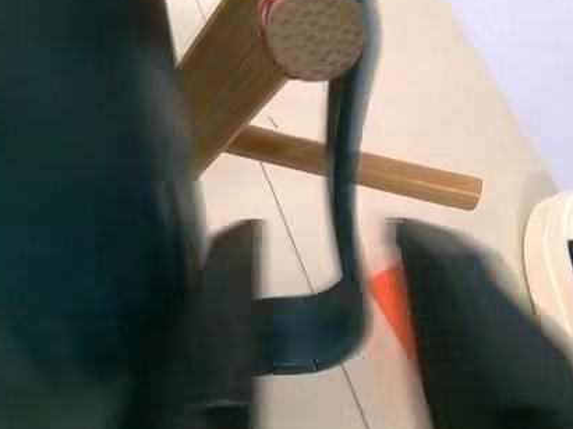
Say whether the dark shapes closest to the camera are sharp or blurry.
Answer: Blurry
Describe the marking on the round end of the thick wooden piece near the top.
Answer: It has a speckled, dotted texture with a reddish edge.
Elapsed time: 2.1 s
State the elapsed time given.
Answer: 2.1 s
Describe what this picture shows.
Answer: A close view past blurry dark gripper parts shows wooden rods, a dark curved strip and an orange-red item over a pale surface with thin dark lines.
Kindly provide the distance between the point located at [311, 25] and point [349, 165].
Answer: 2.6 cm.
